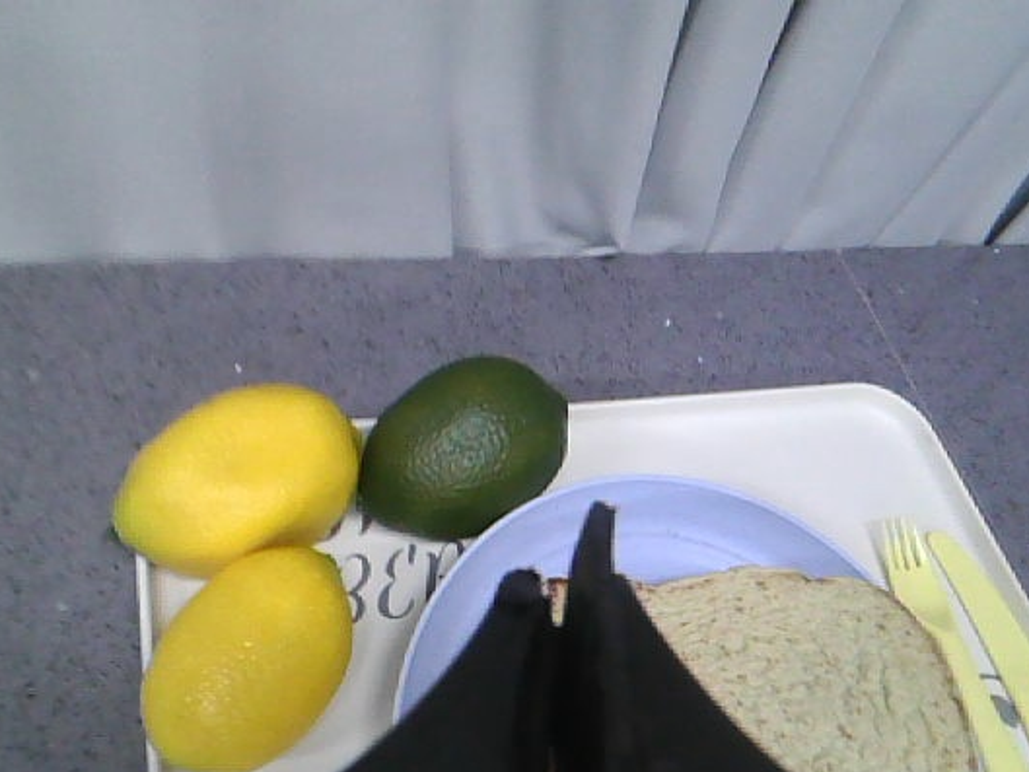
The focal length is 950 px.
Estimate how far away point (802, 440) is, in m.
0.481
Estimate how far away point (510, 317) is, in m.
0.477
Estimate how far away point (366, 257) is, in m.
0.473
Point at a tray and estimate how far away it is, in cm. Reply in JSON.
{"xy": [829, 436], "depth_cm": 48.8}
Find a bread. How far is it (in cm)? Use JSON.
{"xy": [806, 691], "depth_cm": 32.7}
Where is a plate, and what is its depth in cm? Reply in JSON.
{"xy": [710, 529], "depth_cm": 42.7}
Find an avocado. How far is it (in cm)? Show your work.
Location: (463, 444)
Edges: (364, 513), (552, 389)
Size in the image = √((552 − 364)² + (513 − 389)²) = 225 px
Actual size ≈ 8.8 cm
Depth = focal length × actual size ÷ size in the image = 950 × 8.8 ÷ 225 = 37.2 cm
